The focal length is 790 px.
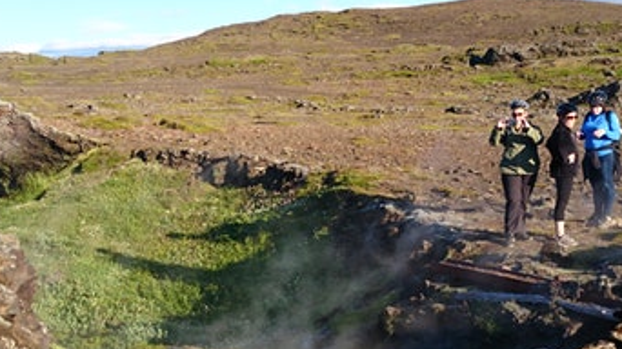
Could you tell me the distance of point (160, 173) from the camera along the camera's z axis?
27.1 m

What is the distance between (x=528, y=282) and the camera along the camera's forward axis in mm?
12386

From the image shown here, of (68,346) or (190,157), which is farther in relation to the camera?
(190,157)

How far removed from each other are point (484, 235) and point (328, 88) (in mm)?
54525

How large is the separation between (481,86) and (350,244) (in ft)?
152

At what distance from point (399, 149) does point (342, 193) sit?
844 centimetres

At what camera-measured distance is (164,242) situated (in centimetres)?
2178

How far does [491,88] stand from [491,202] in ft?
142

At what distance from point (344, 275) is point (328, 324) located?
2.29m

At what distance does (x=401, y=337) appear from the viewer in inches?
510

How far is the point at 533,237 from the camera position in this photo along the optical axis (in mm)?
14870

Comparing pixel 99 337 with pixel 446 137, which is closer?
pixel 99 337

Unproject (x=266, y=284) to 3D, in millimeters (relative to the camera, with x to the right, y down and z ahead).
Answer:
(-1030, 2562, 18444)

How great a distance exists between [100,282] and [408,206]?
7.51 meters

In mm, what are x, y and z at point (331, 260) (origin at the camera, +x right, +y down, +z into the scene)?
(490, 2007, 18360)

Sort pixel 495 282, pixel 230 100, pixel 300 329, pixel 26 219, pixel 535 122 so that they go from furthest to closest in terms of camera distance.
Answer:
pixel 230 100 → pixel 535 122 → pixel 26 219 → pixel 300 329 → pixel 495 282

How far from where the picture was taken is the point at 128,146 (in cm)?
3031

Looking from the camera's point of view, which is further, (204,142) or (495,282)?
(204,142)

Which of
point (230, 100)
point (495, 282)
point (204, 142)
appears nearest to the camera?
point (495, 282)

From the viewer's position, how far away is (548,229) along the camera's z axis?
50.8 feet

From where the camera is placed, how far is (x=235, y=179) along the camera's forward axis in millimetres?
25443

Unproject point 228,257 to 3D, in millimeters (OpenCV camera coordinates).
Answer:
(-2102, 2115, 20282)

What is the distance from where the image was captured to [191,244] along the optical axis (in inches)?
842
